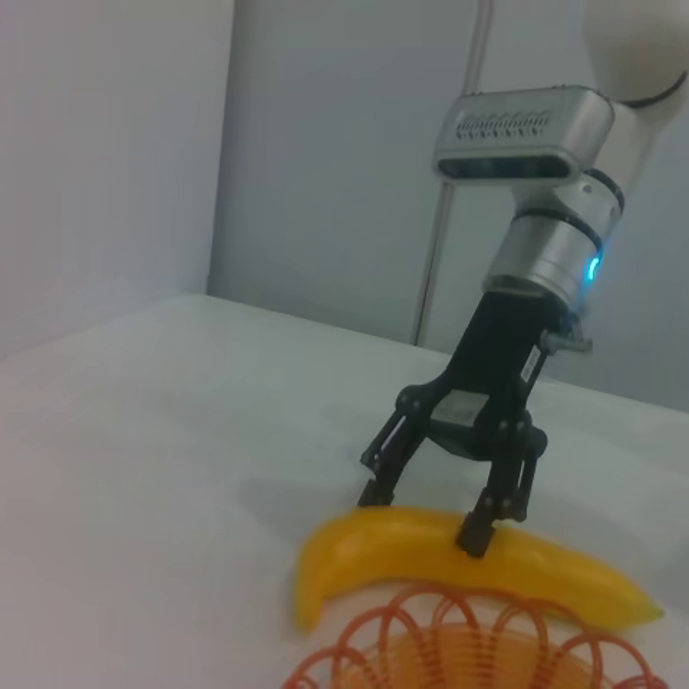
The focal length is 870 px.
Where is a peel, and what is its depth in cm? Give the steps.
Location: (490, 564)
Endpoints: (295, 570), (611, 567)
Apparent size = √((611 - 295)² + (570 - 567)²) = 316 px
Actual size ≈ 17.3 cm
Distance = focal length × actual size / apparent size = 870 × 17.3 / 316 = 47.6 cm
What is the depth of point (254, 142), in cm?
94.3
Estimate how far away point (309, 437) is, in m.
0.652
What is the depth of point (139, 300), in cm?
87.0
